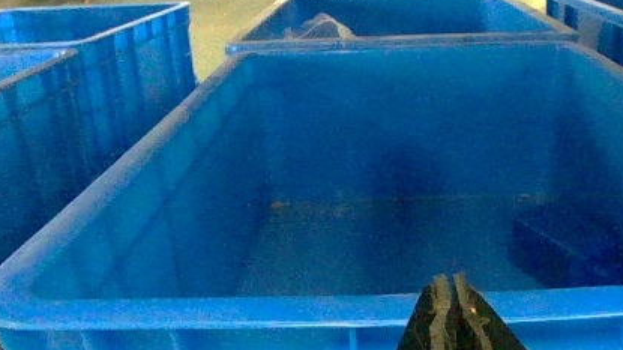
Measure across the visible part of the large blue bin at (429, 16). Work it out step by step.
Real span ≈ 33.9 cm
Opposite edges: (253, 24), (538, 12)
Apparent span = √((538 − 253)² + (24 − 12)²) = 285 px
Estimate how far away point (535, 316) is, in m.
0.172
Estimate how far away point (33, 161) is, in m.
0.506
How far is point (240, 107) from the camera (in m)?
0.514
